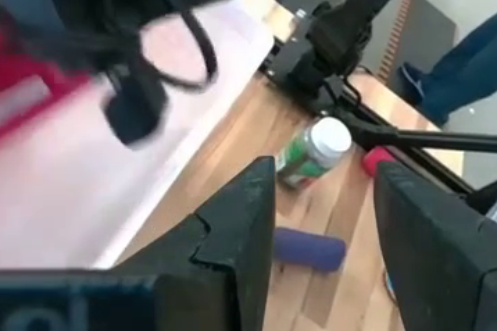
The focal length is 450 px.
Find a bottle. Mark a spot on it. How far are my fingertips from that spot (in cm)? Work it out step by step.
Where the fingertips would meet: pixel (332, 182), depth ≈ 11.0 cm
Bottle: pixel (313, 153), depth ≈ 58.1 cm
Ahead = object depth - fingertip depth = 58.1 - 11.0 = 47.1 cm
Right of the fingertips ≈ 1.9 cm
Down from the fingertips ≈ 4.5 cm
Total distance = √(ahead² + right² + down²) = √(47.1² + 1.9² + 4.5²) = 47.4 cm
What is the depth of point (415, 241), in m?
0.08
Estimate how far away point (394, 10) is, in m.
2.89
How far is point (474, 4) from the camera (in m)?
3.62
